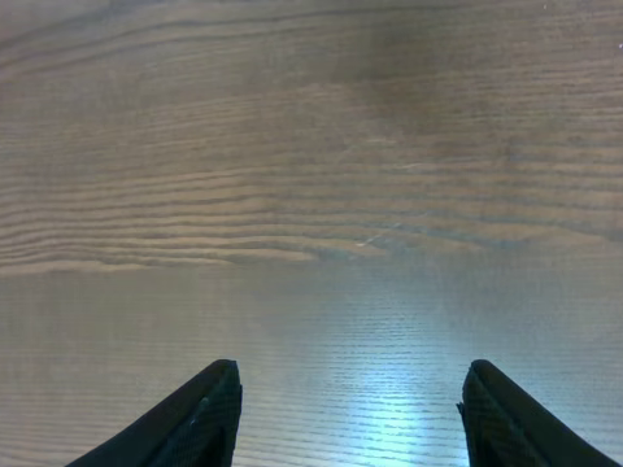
- Which sits further from the lens, point <16, 288> or point <408, 359>?
Options: point <16, 288> | point <408, 359>
- point <16, 288>
- Where along the depth axis is point <539, 90>, counting from the camera?
Options: 12.0 inches | 5.7 inches
- 12.0 inches
- how far is point <408, 359> from point <182, 226> in real life
Options: 6.1 inches | 8.8 inches
- 8.8 inches
- Checking: how far is point <282, 392> from my camera right now?
Options: 14.2 inches | 6.9 inches | 3.3 inches | 29.3 inches
- 14.2 inches
- Please estimate how far point <539, 90> lies from point <16, 288>.
Options: 19.7 inches | 35.9 inches
- 19.7 inches
- Tell me the distance between the camera and point <17, 51>.
Options: 16.7 inches | 143.7 inches | 70.2 inches | 34.3 inches
- 16.7 inches
- How far off is point <182, 226> from whoever took this picture?
Options: 5.9 inches | 15.1 inches | 3.7 inches | 9.4 inches
- 15.1 inches
- Say the depth of point <126, 191>.
Options: 8.8 inches | 5.0 inches | 27.7 inches | 15.6 inches
- 15.6 inches
